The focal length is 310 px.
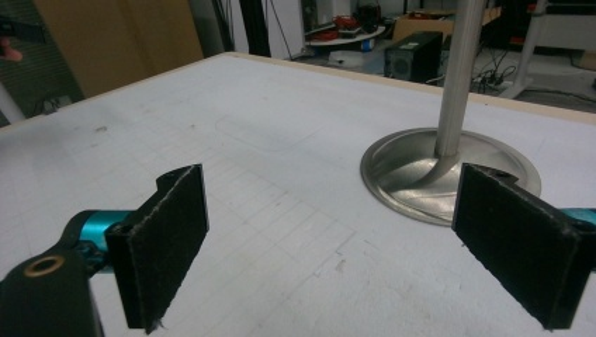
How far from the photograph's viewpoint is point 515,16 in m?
2.244

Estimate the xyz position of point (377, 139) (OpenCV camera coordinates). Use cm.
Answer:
(8.7, -3.1, 33.2)

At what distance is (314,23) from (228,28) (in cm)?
180.7

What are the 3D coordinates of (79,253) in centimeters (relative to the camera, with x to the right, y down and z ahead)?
(-4.2, 1.7, 5.9)

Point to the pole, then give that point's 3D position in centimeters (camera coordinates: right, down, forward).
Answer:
(461, 69), at (11.9, -7.2, 22.1)

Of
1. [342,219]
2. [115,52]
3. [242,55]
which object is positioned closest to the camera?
[342,219]

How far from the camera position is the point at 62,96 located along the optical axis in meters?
2.109

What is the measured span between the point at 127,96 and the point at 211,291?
1.690 ft

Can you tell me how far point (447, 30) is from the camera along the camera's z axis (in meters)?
2.188

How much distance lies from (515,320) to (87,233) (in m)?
0.202

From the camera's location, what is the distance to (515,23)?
2.268 metres

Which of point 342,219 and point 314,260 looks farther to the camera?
point 342,219

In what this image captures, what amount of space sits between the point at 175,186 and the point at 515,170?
0.273m

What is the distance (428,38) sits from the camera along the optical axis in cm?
166.2

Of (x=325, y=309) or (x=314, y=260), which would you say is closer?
(x=325, y=309)

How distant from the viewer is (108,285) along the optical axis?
220 millimetres

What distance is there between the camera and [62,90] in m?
2.151

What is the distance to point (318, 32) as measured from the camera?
2.932 metres
